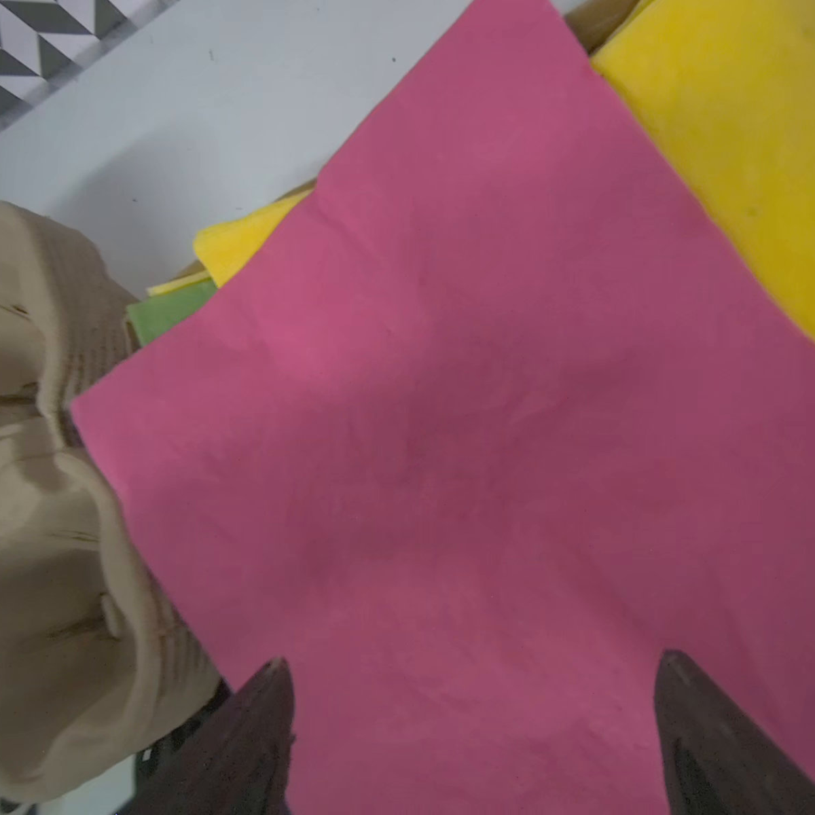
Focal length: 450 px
Query: Advance the TCP 0.02 m along its approach direction: would it remain short of the pink paper napkin near (504, 423)? Reply YES or NO.
Result: YES
Query: How much do the fingers need to go left or right to get in line with the pink paper napkin near (504, 423)?
Result: 0.016 m to the right
Query: What is the fingertip distance to the yellow sheet near (786, 211)?
Result: 0.132 m
